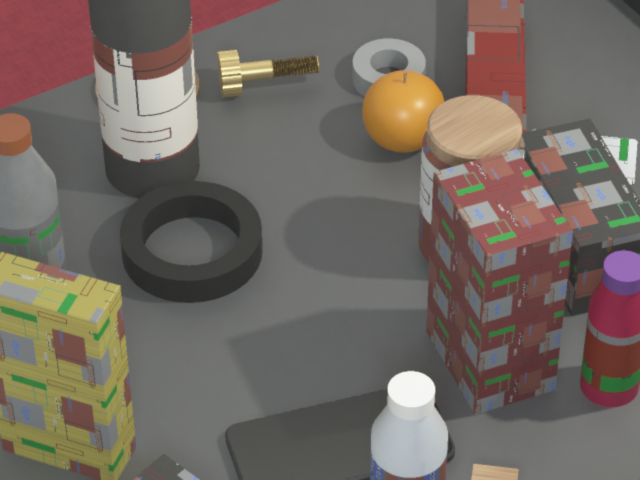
- Check: the box at x=497, y=280 nearer than 0.7 m to camera? Write 1 for yes and 0 for no.
- 0
- Check: the bottle at x=613, y=334 nearer than 3 m to camera? Write 1 for yes and 0 for no.
- 1
- Check: the phone at x=311, y=441 nearer than 1.2 m to camera? Write 1 for yes and 0 for no.
- 0
- Check: the point at x=256, y=183 nearer than 3.1 m to camera? Write 1 for yes and 0 for no.
- 1
- Check: the bolt at x=258, y=70 nearer than 0.9 m to camera? Write 1 for yes and 0 for no.
- 0
